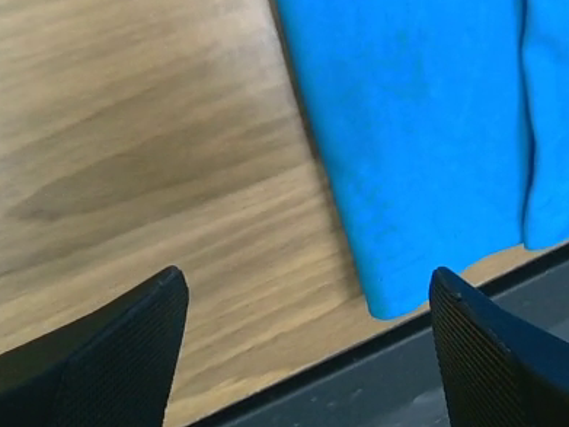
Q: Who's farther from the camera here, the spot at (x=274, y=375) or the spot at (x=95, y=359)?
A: The spot at (x=274, y=375) is further away.
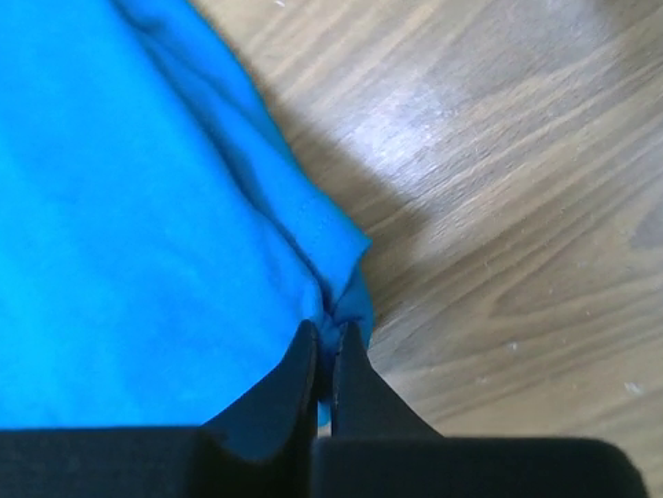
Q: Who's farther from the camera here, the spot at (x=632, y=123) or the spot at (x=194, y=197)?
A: The spot at (x=194, y=197) is further away.
